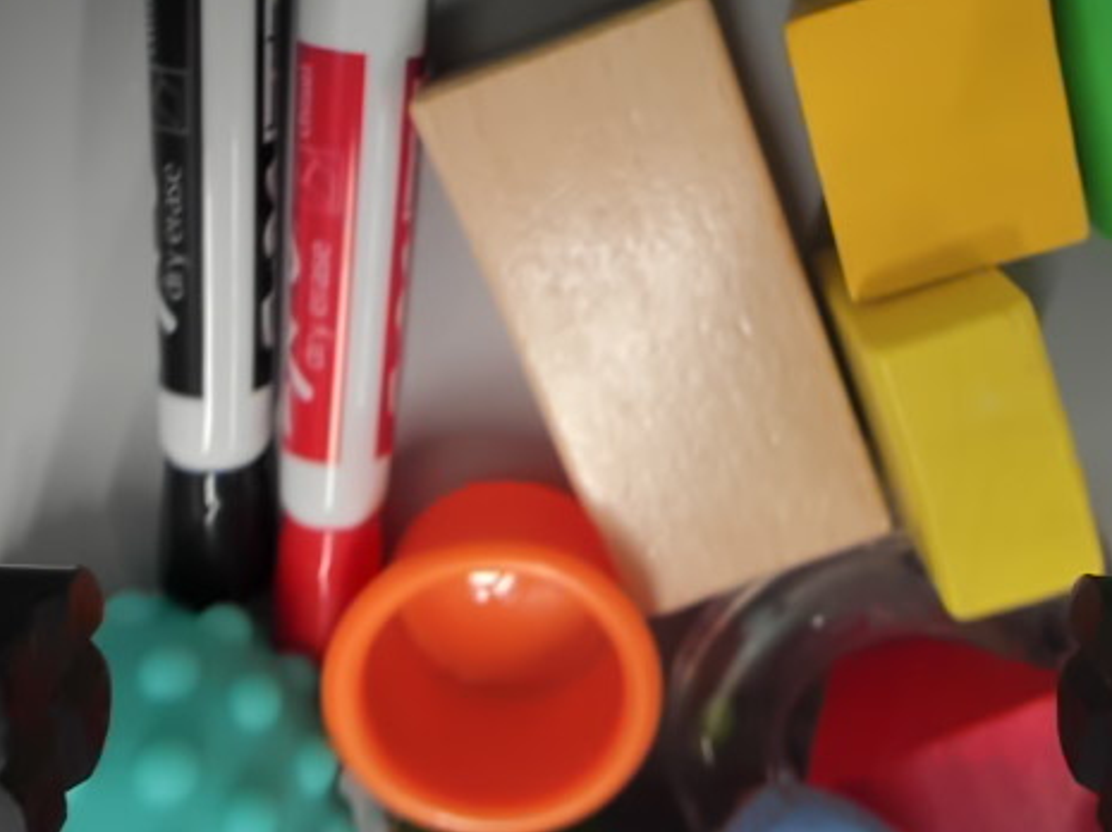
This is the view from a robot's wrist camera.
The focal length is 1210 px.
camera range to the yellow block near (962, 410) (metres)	0.161
